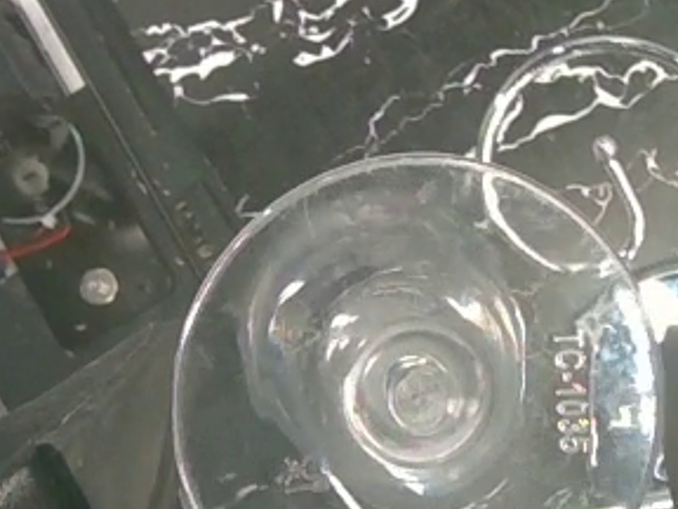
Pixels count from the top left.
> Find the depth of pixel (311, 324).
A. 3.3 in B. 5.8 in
B. 5.8 in
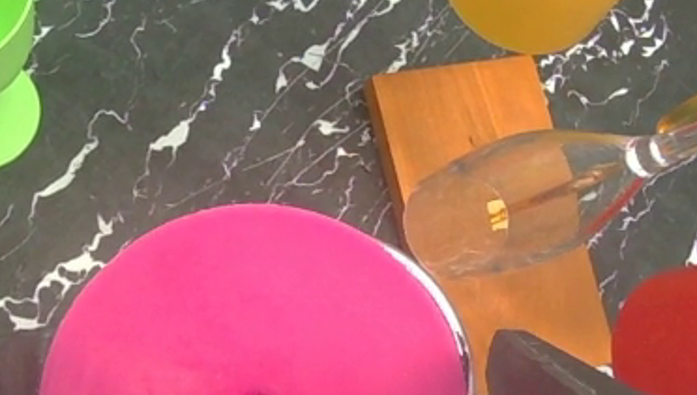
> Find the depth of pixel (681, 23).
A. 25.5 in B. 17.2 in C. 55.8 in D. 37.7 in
A. 25.5 in
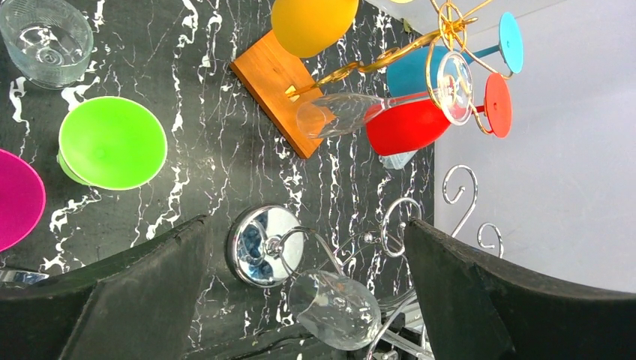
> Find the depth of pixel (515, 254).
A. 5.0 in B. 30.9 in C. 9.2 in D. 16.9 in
B. 30.9 in
